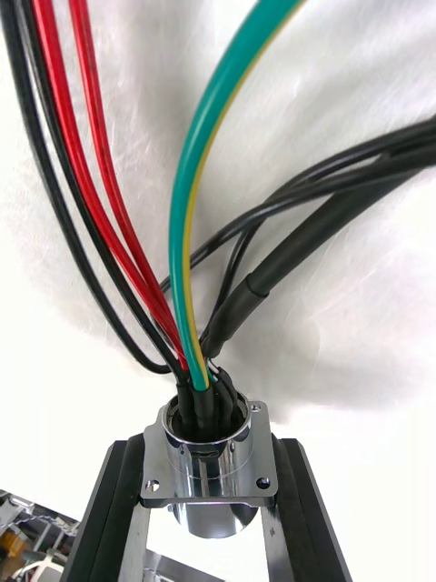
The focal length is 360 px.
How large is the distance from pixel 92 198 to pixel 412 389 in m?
0.09

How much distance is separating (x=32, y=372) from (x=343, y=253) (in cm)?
12.5

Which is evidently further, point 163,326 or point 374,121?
point 163,326

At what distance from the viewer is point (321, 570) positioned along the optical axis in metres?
0.06

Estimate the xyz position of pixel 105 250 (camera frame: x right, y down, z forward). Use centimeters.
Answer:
(-2.1, -0.7, 6.8)

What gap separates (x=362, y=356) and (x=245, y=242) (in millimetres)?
41

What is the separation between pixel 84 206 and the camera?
0.06 m

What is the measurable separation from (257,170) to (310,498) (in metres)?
0.07

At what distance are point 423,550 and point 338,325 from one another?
0.411ft

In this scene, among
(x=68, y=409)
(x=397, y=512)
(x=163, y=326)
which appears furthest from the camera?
(x=68, y=409)

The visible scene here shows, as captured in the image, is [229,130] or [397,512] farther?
[397,512]

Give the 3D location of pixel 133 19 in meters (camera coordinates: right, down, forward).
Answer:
(-0.013, -0.043, 0.056)

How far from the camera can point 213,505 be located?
8.6 centimetres

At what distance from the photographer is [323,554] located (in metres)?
0.07

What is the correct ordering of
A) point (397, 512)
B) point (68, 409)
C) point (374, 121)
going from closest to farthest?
point (374, 121)
point (397, 512)
point (68, 409)

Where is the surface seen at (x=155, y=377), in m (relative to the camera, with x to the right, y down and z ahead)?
(-0.019, 0.029, 0.117)

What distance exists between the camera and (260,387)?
0.10 metres

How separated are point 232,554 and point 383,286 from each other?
0.724 ft

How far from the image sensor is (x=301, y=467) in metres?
0.09

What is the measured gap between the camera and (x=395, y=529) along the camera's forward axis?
5.38 inches

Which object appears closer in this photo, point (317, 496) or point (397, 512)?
point (317, 496)

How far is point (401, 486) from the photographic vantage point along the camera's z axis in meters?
0.12

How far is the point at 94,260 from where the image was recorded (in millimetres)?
92
